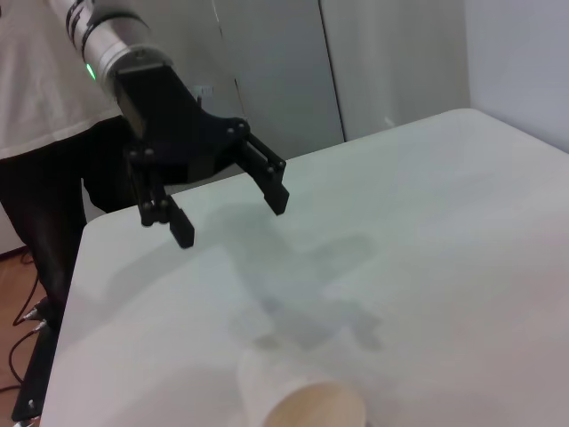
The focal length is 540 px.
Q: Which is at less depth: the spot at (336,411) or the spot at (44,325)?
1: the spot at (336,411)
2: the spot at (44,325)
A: 1
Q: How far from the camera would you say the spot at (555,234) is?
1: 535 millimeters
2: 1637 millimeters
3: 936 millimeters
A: 1
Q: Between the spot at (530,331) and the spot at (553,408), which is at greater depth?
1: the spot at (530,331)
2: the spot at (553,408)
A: 1
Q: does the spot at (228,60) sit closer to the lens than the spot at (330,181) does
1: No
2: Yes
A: 1
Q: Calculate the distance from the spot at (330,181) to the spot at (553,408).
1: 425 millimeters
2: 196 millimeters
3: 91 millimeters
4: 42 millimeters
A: 1
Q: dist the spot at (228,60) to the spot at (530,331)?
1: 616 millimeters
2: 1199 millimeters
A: 2
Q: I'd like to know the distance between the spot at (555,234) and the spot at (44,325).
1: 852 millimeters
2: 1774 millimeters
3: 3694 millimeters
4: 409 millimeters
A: 2
